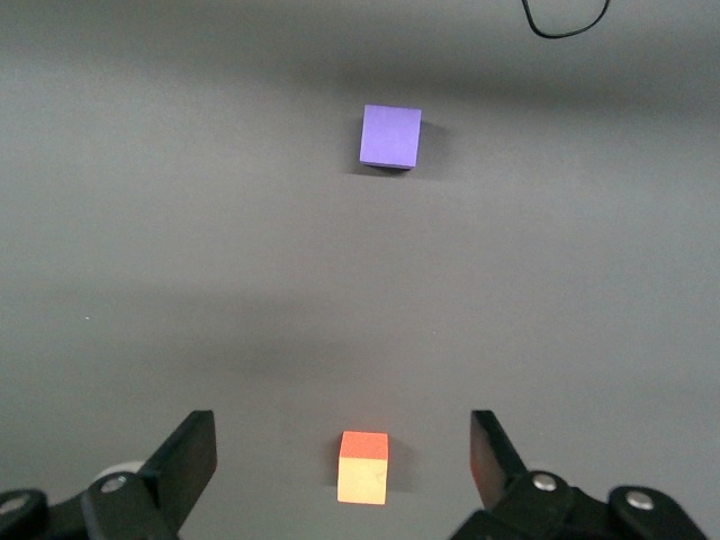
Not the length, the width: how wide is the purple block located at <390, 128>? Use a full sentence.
For the purple block located at <390, 128>, the width is 59 mm.

